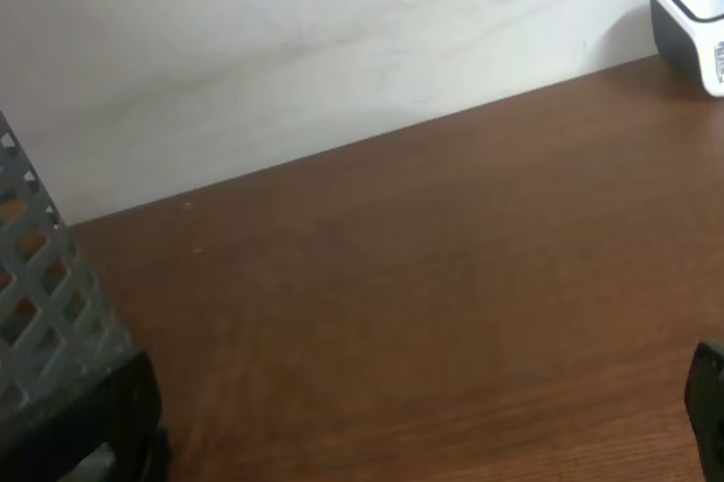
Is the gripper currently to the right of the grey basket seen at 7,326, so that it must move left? Yes.
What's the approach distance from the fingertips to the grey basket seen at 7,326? 0.14 m.
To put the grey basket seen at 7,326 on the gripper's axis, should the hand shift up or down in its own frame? Down.
